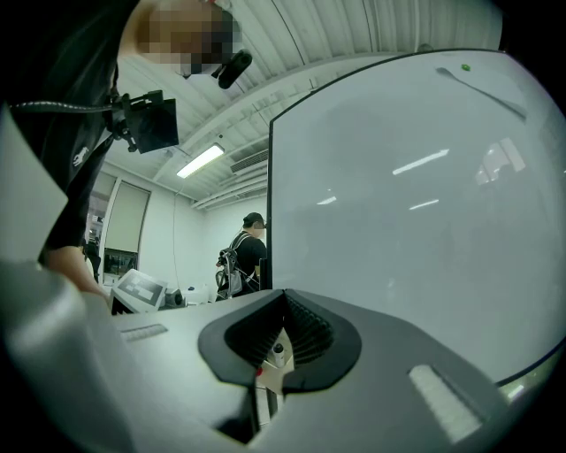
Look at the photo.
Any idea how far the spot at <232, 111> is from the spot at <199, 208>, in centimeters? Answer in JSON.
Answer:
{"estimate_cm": 272.9}
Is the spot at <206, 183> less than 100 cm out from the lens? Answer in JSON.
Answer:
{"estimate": false}
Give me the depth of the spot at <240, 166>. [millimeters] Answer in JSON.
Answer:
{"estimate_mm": 2050}
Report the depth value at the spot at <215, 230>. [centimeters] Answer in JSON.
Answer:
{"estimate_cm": 318.2}
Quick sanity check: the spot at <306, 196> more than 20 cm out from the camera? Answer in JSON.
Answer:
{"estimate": true}
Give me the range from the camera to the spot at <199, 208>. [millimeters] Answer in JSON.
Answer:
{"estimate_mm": 3156}
